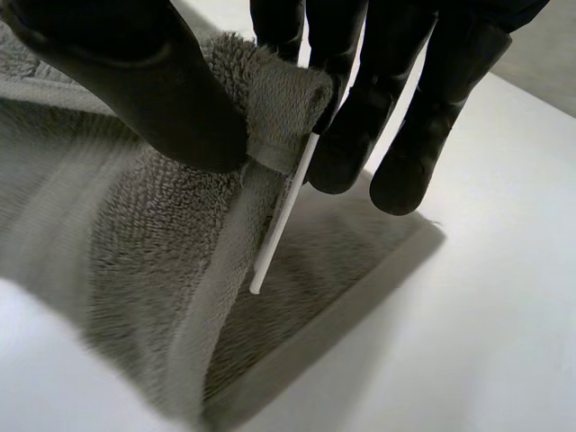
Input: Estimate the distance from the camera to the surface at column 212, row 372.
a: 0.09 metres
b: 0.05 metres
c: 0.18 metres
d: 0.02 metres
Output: c
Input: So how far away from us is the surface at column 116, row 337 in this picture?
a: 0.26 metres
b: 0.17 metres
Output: b
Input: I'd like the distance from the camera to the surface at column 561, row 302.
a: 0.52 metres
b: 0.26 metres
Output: b
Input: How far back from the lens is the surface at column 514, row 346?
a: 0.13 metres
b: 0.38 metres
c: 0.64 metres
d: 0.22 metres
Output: d
